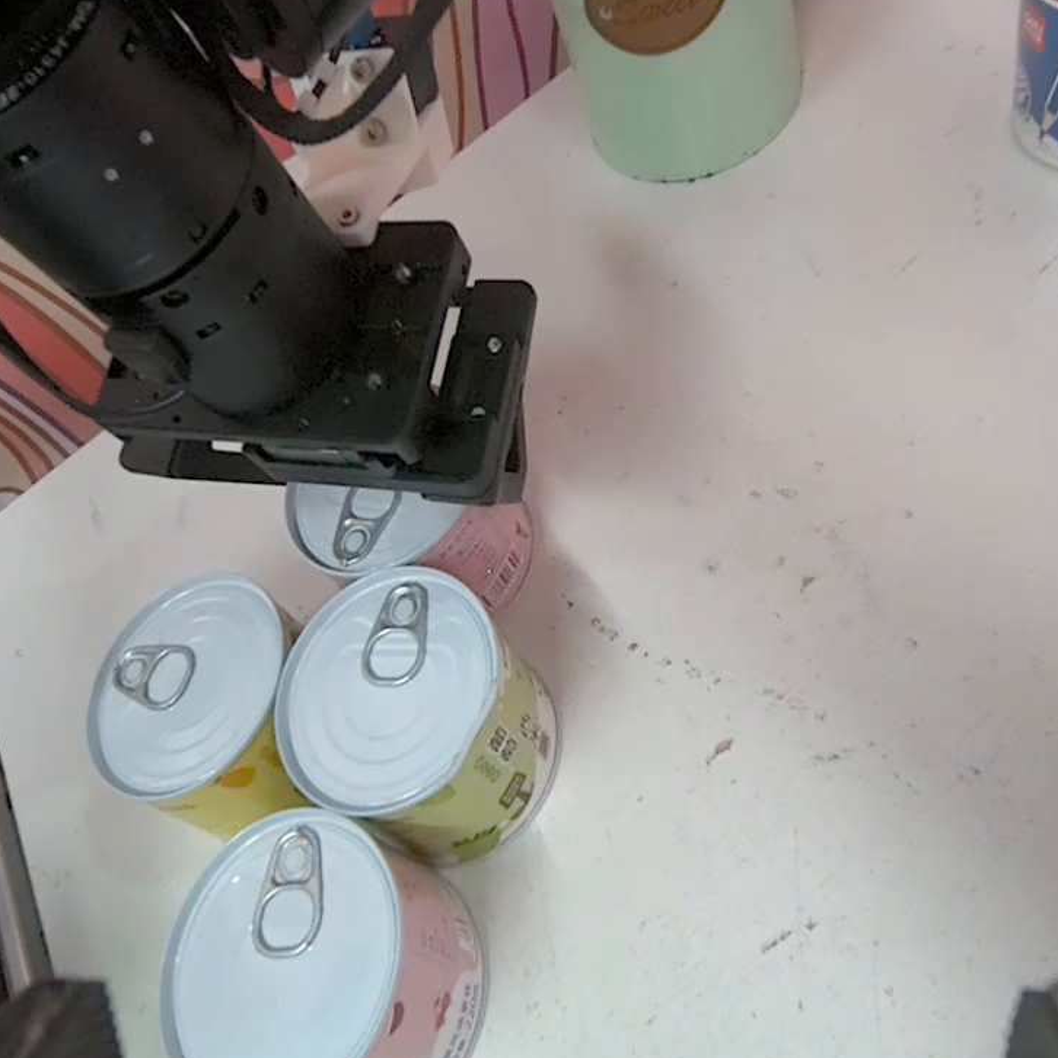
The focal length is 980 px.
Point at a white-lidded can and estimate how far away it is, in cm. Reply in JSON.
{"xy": [416, 717], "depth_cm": 29.6}
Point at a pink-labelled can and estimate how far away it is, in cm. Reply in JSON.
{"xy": [328, 972], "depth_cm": 26.3}
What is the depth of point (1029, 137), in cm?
40.6
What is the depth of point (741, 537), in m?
0.363
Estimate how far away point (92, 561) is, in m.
0.457
